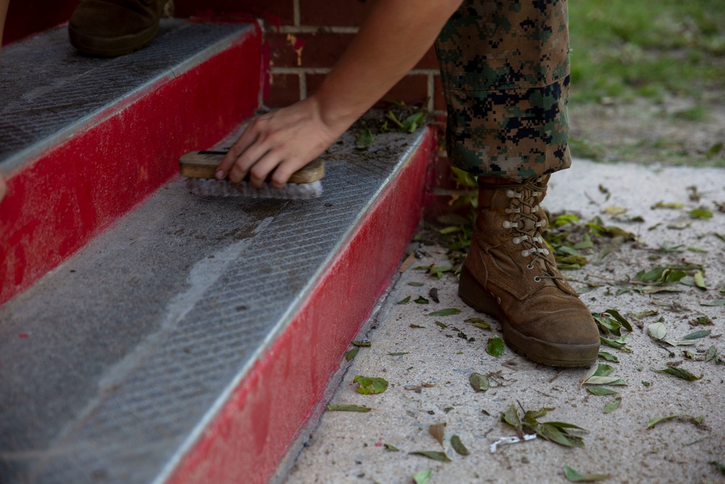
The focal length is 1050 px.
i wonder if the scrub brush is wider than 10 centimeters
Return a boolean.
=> false
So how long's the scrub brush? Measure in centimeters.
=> 18 centimeters
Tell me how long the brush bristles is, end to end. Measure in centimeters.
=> 18 centimeters
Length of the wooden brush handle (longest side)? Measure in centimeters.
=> 19 centimeters
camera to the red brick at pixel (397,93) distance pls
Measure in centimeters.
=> 175 centimeters
